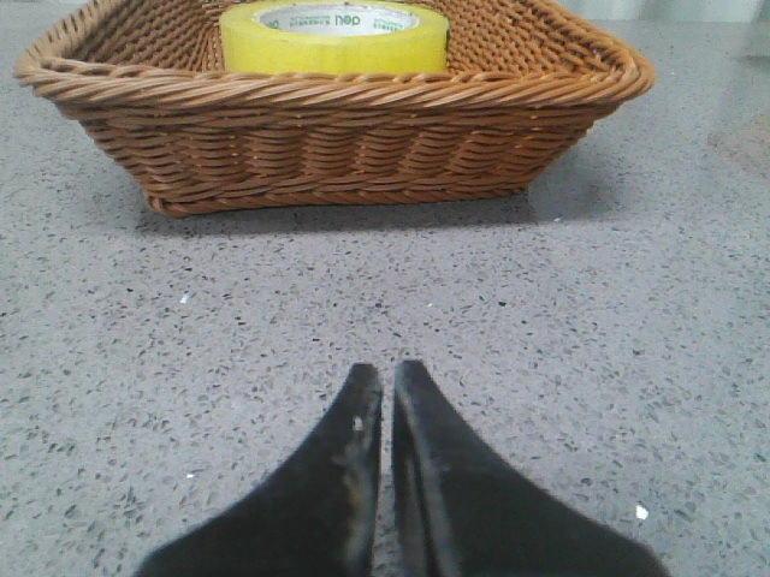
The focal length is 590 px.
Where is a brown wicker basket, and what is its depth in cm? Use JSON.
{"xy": [337, 138], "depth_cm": 22.6}
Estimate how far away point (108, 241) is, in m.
0.236
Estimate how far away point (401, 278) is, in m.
0.225
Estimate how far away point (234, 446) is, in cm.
15.9
